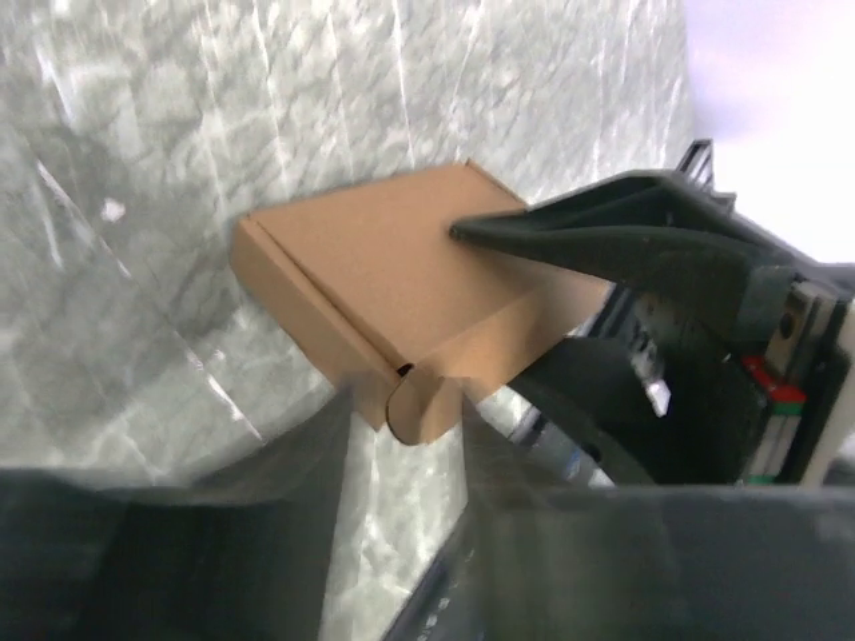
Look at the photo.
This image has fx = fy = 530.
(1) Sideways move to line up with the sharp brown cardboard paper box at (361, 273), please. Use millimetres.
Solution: 16 millimetres to the left.
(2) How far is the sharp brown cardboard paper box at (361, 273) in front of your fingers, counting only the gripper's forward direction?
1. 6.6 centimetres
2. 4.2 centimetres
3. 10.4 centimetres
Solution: 2. 4.2 centimetres
